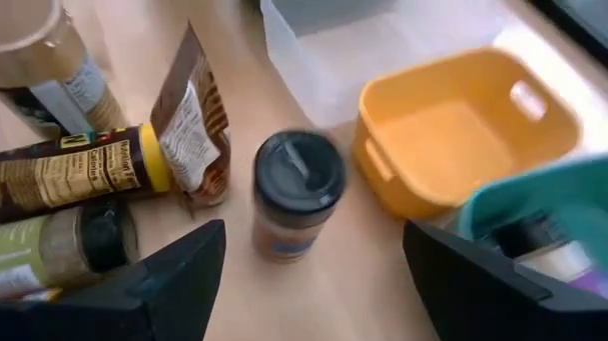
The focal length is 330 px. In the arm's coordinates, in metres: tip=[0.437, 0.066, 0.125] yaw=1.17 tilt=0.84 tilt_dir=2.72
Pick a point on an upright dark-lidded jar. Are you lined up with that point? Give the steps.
Upright dark-lidded jar: pixel (295, 195)
Where the gripper would land if lowered straight down: (295, 295)
Gap right in the picture ≈ -0.006 m
Gap up in the picture ≈ 0.026 m
Picture right, in the arm's axes = (cos(yaw), sin(yaw)) = (cos(1.17), sin(1.17)) = (0.390, 0.921)
Picture up, in the arm's axes = (-sin(yaw), cos(yaw)) = (-0.921, 0.390)
Move = gap right · picture right + gap up · picture up = -0.006 · (0.390, 0.921) + 0.026 · (-0.921, 0.390) = (-0.026, 0.005) m
Goal = tip + move = (0.437, 0.066) + (-0.026, 0.005) = (0.411, 0.071) m
Distance to move = √((-0.026)² + 0.005²) = 0.026 m
Lined up (within 0.02 m)? 0.026 ≥ 0.02, so no
